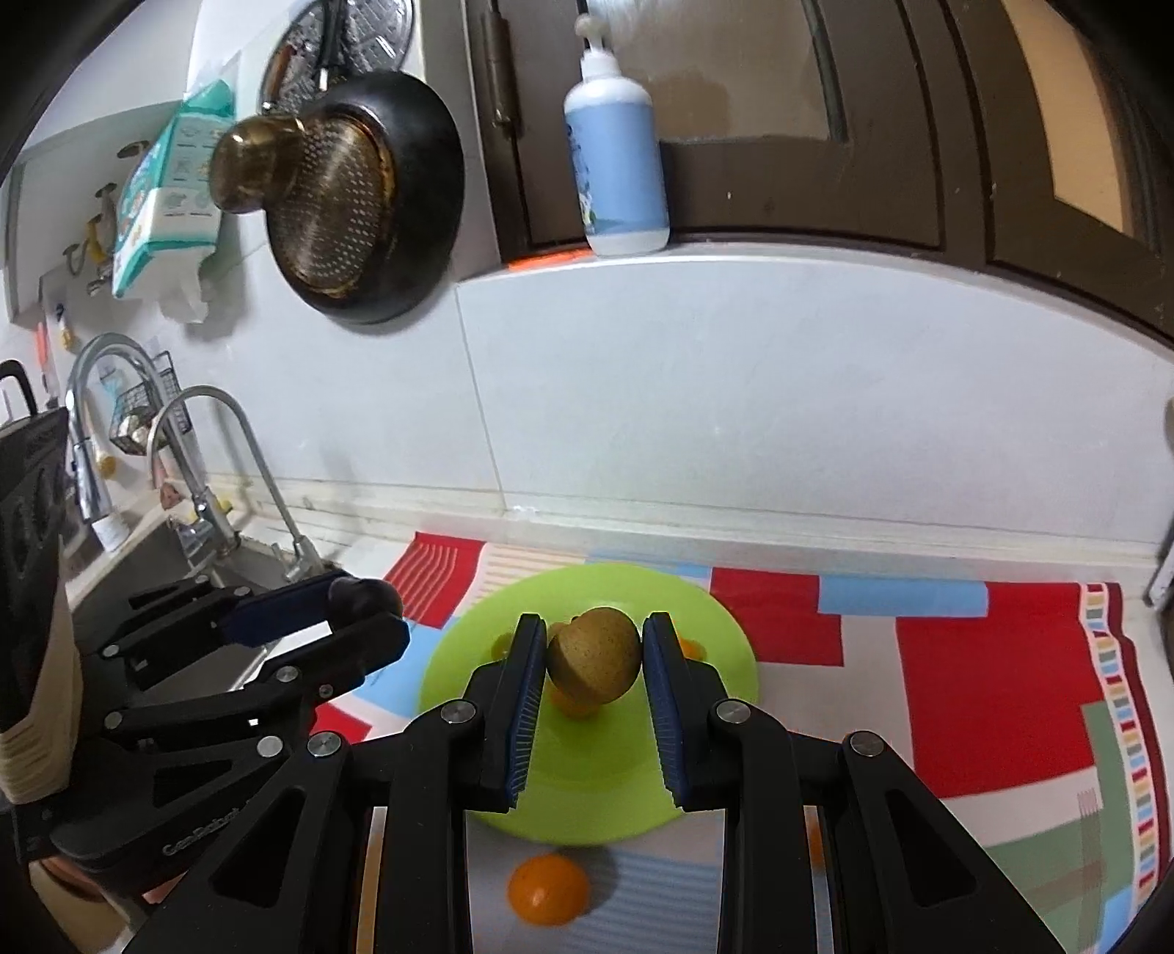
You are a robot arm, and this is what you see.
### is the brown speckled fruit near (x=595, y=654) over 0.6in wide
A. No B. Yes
B.

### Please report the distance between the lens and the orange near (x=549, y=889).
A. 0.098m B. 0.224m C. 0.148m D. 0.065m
C.

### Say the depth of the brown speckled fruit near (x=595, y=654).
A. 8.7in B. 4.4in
B.

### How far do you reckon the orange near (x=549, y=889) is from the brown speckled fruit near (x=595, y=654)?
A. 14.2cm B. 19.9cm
A.

